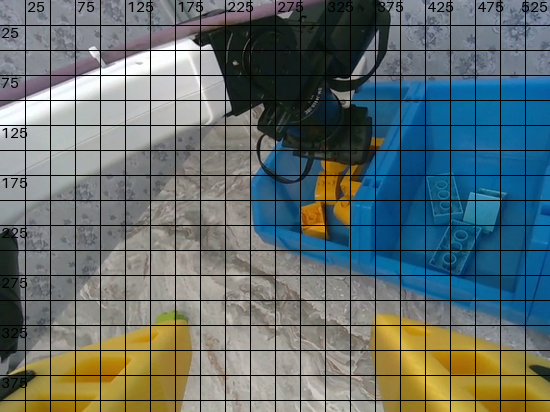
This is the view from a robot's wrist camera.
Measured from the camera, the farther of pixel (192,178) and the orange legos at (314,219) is pixel (192,178).
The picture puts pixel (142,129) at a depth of 0.211 meters.
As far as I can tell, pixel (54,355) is 0.534 meters from the camera.
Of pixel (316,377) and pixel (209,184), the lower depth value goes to pixel (316,377).
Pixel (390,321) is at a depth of 0.084 meters.
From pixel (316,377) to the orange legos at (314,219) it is 0.197 meters.
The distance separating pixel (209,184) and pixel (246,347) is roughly 0.335 meters.
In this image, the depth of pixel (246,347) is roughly 0.414 meters.
